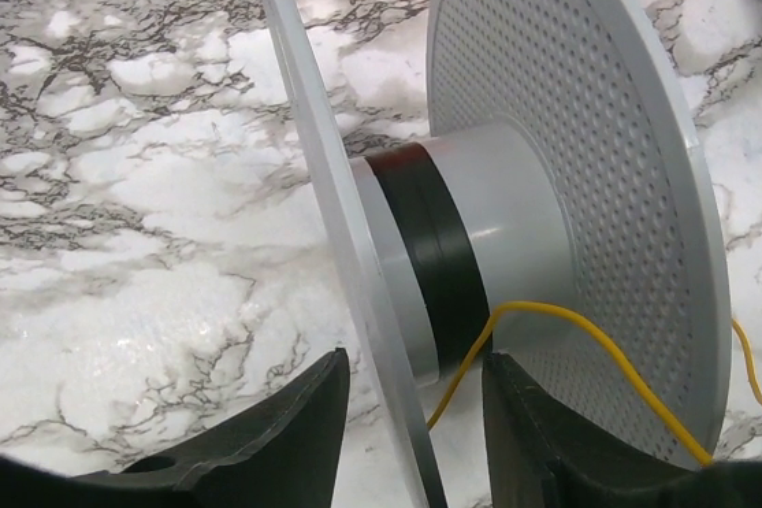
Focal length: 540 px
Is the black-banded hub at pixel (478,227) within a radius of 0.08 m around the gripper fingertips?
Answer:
yes
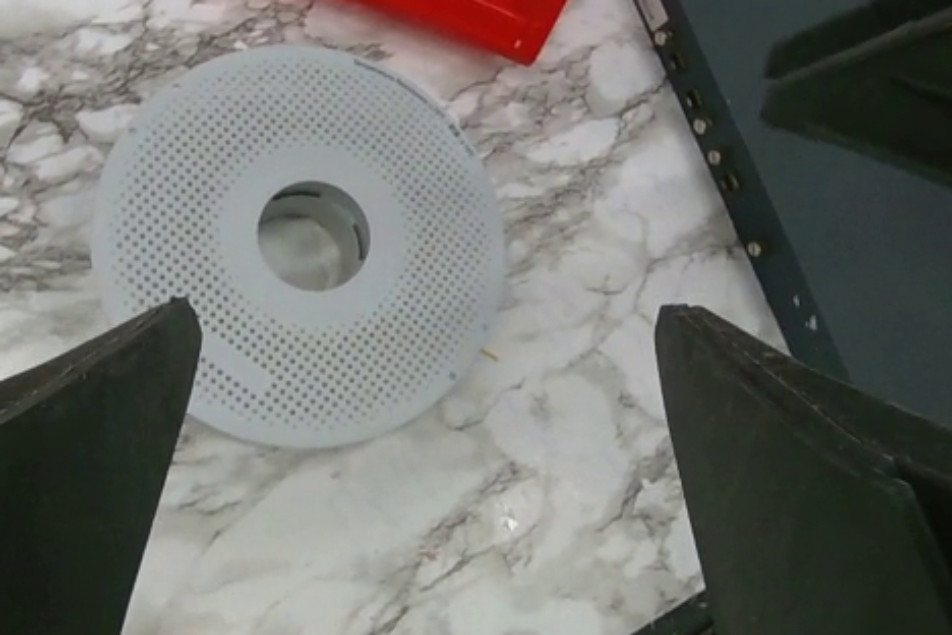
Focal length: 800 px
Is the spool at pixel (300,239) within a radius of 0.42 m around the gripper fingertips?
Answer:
yes
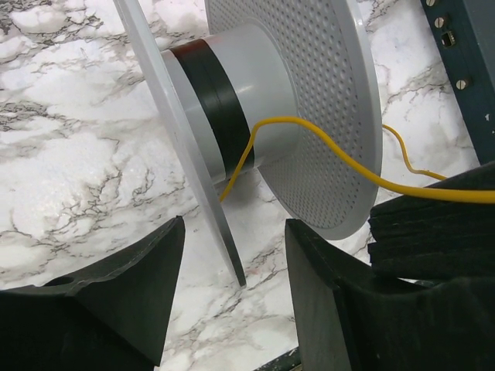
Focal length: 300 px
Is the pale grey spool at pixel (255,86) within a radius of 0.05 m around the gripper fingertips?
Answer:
no
